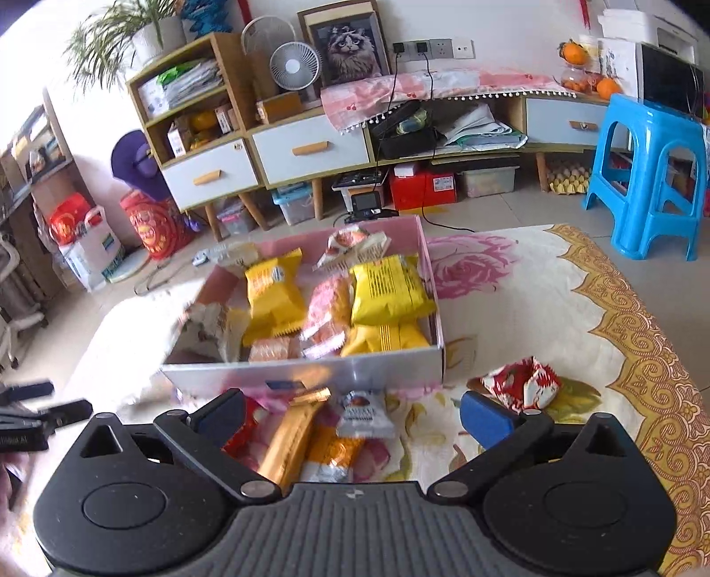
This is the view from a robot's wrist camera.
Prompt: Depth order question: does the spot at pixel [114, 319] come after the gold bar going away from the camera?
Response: Yep.

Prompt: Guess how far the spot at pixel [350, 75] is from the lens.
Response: 39.3 inches.

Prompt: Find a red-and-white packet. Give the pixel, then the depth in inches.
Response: [521, 384], 8.2 inches

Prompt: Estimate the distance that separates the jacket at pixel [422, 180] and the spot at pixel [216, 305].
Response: This photo doesn't show any jacket.

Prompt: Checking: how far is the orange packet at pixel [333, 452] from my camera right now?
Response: 8.4 inches.

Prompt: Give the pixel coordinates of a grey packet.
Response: [366, 412]

